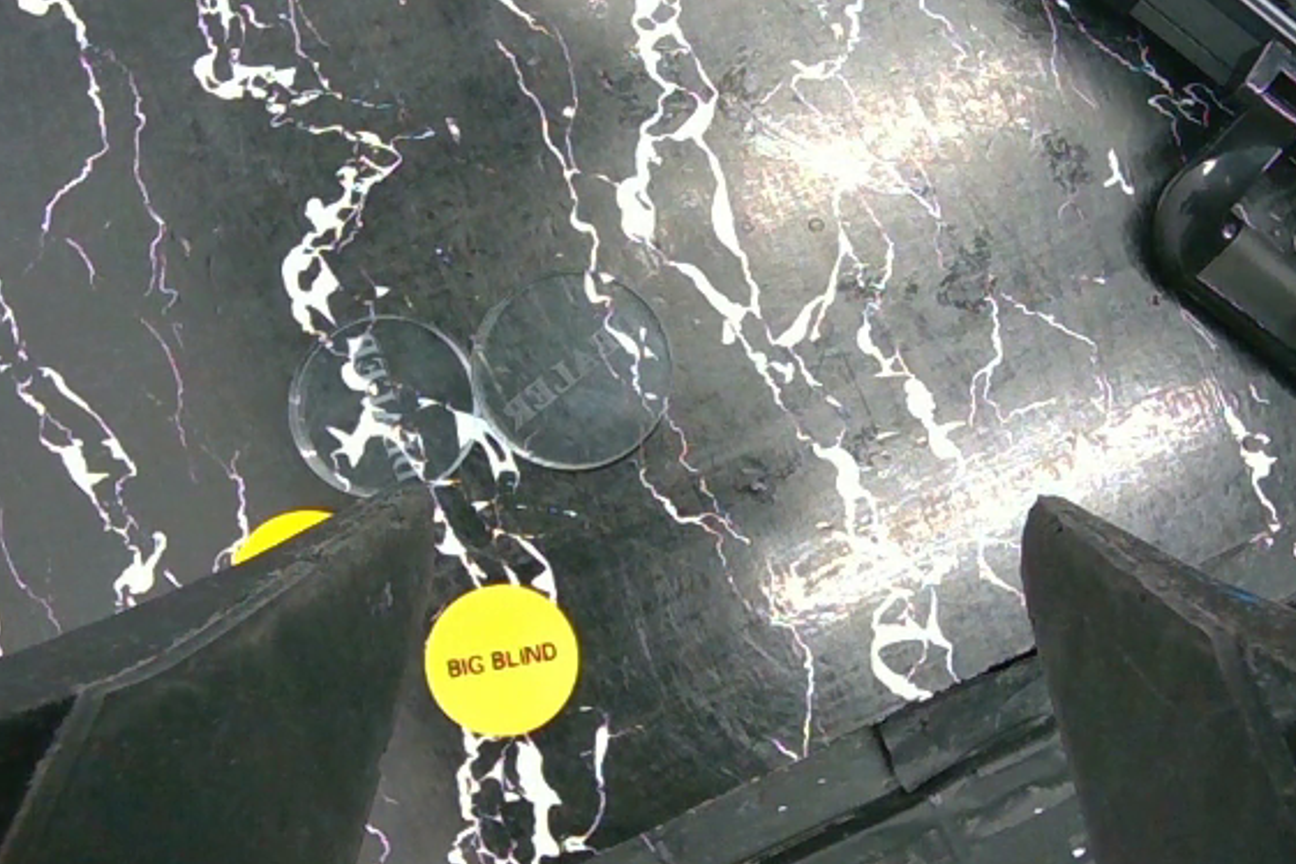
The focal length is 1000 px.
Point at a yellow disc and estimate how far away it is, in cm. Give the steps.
Pixel: (502, 650)
Edges: (502, 585), (502, 735)
Apparent span = 735 − 585 = 150 px
Actual span ≈ 4.7 cm
Depth = focal length × actual span / apparent span = 1000 × 4.7 / 150 = 31.3 cm
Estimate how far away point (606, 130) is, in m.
0.322
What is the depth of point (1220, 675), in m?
0.089
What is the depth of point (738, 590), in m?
0.324
